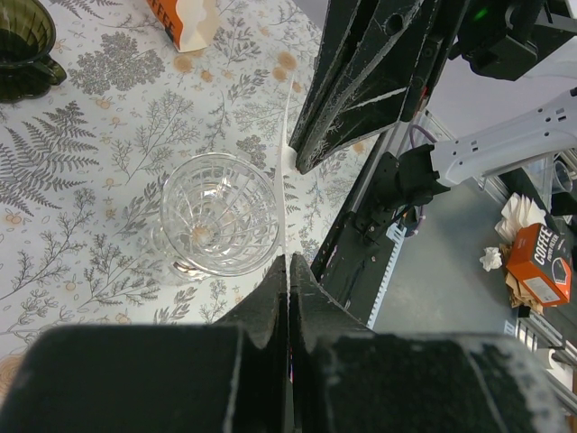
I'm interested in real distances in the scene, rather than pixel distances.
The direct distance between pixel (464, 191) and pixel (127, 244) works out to 29 inches.
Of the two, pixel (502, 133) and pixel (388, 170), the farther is pixel (388, 170).
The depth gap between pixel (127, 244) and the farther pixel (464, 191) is 16 inches.
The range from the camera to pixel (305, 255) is 22 inches.
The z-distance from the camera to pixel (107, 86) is 19 inches.
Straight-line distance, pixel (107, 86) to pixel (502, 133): 22 inches.
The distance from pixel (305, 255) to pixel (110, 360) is 21 inches.
